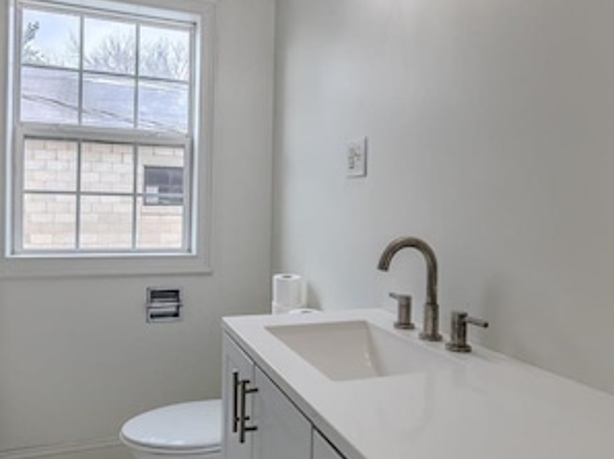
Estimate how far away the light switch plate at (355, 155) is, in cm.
165.4
